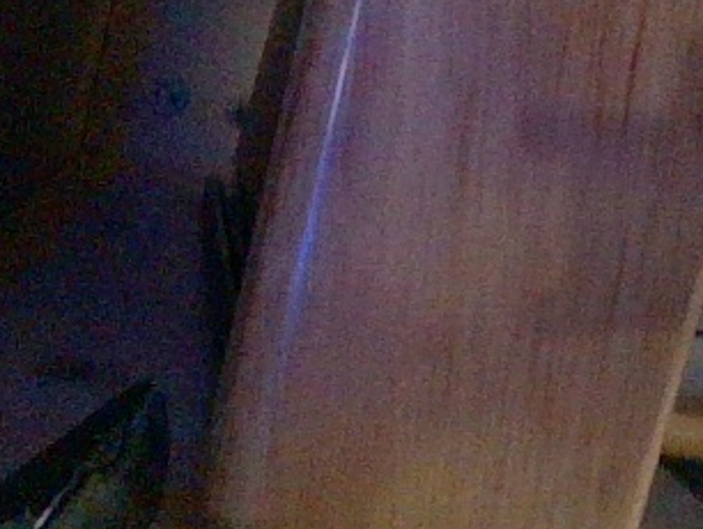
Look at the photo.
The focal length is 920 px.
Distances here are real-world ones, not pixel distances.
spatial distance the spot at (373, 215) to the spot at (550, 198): 1.8 cm.
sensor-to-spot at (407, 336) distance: 9.3 cm.
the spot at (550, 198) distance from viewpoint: 9.1 cm.
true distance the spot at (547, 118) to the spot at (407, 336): 2.6 cm.
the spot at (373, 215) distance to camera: 9.1 cm.
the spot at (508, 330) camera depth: 9.4 cm.
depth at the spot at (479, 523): 9.8 cm.
